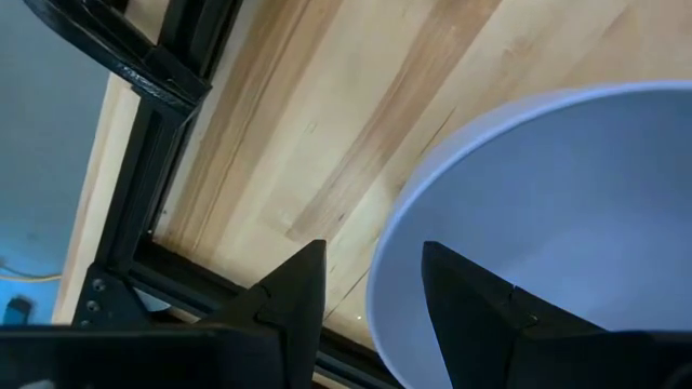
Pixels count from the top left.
Input: What's the z-distance of pixel (264, 53) from the camera? Tell me briefly.
Output: The camera is 16.4 cm from pixel (264, 53).
Input: Can you tell how much farther the camera is from pixel (595, 277) than from pixel (462, 340)? Tell me briefly.
Output: About 10.5 cm further away.
Input: Now find how far pixel (130, 76) is from the lavender bowl at pixel (562, 238). Tell me briefly.
Output: Best guess: 21.5 cm.
Input: what depth is pixel (29, 67) at
Tell me briefly.
Output: Somewhere near 96.9 cm.
Input: In the actual world, pixel (462, 340) is how far from pixel (595, 277)? Tell me briefly.
Output: About 14.9 cm apart.
